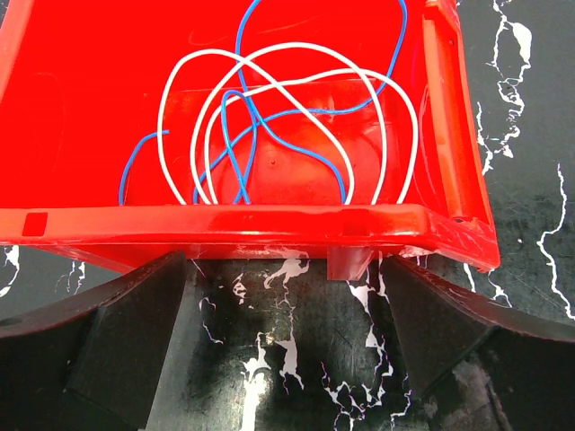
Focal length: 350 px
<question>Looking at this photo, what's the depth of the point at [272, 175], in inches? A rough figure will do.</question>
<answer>7 inches</answer>
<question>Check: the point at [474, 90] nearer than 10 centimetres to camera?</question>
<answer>No</answer>
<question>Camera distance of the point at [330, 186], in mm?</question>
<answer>172 millimetres</answer>
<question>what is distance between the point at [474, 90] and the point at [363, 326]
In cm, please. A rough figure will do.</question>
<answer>14 centimetres</answer>
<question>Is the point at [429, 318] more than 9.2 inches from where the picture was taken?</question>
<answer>No</answer>
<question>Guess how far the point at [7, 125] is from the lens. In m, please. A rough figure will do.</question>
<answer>0.12 metres</answer>
